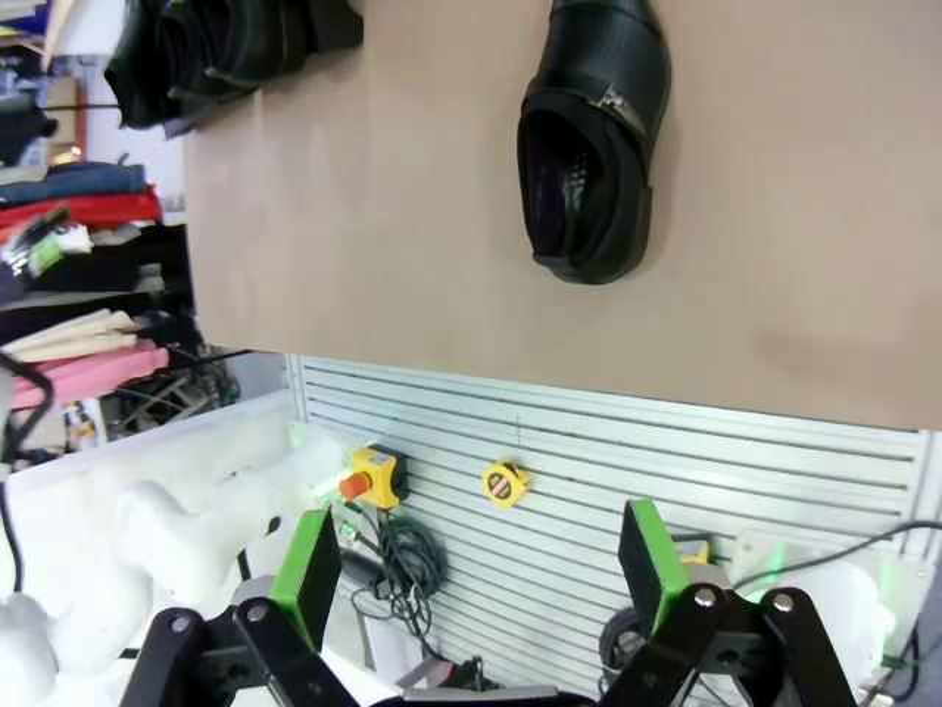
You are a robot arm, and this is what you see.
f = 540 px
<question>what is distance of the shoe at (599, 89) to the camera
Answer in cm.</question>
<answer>31.4 cm</answer>
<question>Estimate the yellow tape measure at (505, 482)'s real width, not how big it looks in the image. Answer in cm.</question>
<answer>5.5 cm</answer>
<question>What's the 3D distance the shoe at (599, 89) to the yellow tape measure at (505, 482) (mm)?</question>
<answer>516 mm</answer>
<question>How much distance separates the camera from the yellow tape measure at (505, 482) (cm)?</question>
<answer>70.0 cm</answer>
